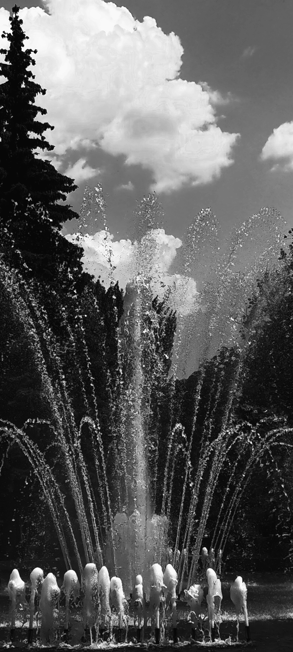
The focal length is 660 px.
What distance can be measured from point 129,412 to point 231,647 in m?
13.3

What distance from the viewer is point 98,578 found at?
8.41 metres

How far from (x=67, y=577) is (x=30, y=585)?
1282 mm

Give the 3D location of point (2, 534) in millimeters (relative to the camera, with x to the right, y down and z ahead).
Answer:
(-5645, 8179, 25900)

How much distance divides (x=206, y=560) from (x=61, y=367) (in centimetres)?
1057

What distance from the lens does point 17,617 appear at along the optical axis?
1120 centimetres

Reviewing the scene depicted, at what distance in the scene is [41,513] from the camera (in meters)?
23.8

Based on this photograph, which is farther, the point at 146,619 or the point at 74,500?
the point at 74,500

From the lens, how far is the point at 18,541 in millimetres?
25286

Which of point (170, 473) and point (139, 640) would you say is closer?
point (139, 640)

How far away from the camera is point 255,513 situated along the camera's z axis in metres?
23.1

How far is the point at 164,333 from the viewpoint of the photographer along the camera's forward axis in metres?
25.7

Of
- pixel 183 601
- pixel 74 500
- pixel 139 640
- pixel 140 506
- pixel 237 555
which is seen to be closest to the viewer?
pixel 139 640

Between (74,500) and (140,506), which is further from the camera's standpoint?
(74,500)

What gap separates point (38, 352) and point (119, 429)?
4027 millimetres

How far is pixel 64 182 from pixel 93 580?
21416 millimetres

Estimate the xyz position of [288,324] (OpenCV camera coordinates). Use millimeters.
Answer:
(5537, -56, 25509)

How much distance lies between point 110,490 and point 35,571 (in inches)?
621

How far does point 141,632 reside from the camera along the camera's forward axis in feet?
28.6

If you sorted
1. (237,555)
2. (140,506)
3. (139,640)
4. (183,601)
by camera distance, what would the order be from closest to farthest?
1. (139,640)
2. (183,601)
3. (140,506)
4. (237,555)

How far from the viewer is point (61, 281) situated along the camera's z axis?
26.1 meters

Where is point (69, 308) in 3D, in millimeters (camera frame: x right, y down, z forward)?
(-2911, -660, 24703)

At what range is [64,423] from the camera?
78.4 ft
